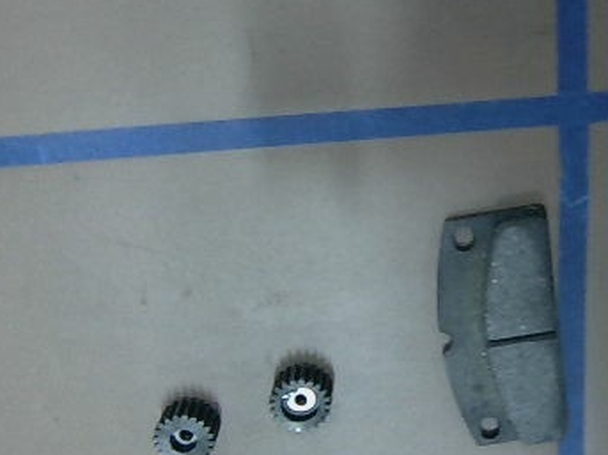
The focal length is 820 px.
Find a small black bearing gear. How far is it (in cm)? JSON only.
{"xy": [304, 383], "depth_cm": 28.5}
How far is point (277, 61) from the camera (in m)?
0.259
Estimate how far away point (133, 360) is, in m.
0.289
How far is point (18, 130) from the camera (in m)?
0.261
